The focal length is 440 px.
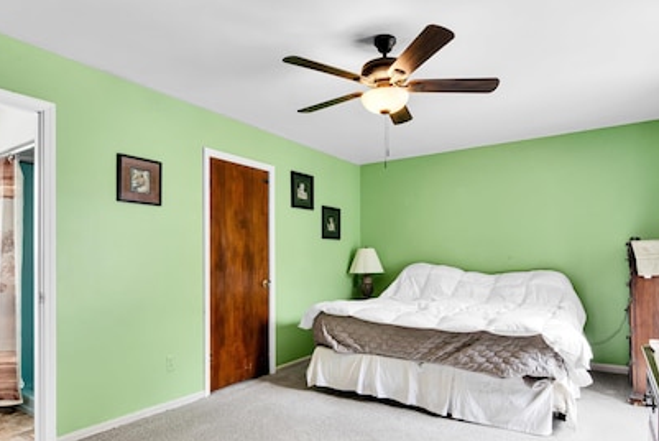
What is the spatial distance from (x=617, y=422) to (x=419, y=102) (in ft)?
8.99

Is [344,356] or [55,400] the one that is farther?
[344,356]

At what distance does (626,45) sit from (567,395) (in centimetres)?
220

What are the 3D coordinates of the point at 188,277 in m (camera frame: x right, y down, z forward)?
(-1.14, 0.47, 3.55)

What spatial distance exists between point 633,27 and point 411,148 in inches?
107

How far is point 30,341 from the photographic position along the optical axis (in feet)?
11.4

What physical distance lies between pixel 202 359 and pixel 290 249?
1487 mm

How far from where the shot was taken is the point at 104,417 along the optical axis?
286cm

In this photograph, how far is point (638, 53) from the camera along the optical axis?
9.07 ft

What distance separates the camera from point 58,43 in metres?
2.69

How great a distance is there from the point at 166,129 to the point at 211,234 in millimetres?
909

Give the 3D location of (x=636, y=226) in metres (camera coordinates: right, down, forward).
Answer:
(2.91, 0.07, 4.12)

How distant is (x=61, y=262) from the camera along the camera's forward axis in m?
2.72

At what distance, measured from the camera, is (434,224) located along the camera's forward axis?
5.26m

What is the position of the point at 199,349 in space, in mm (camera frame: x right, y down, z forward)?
(-1069, 1077, 3578)

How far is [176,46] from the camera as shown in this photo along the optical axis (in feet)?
8.90

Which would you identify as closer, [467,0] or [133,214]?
[467,0]

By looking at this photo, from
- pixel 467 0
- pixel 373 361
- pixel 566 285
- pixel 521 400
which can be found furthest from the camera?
pixel 566 285

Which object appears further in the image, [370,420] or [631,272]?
[631,272]

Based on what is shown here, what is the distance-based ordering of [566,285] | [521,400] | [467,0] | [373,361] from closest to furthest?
[467,0], [521,400], [373,361], [566,285]

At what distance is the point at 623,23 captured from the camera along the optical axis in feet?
7.94

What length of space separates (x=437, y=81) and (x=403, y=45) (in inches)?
13.1

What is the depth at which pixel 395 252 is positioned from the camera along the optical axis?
18.2 ft
